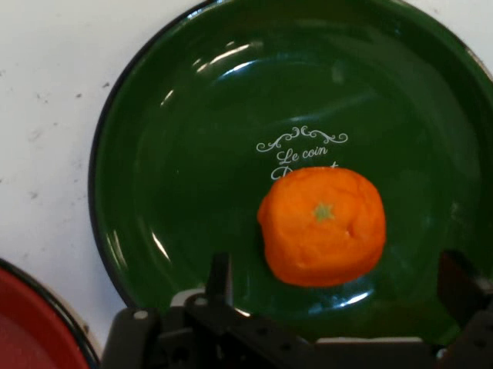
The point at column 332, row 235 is 50 millimetres above the table.
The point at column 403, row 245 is 0 millimetres above the table.
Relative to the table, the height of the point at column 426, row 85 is 15 millimetres.
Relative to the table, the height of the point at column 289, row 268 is 39 millimetres.
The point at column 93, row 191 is 29 millimetres above the table.
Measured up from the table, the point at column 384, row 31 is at 21 millimetres.
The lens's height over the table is 263 millimetres.
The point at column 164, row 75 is 18 millimetres above the table.
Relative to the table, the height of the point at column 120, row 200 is 19 millimetres.
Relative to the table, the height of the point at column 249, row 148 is 0 millimetres.
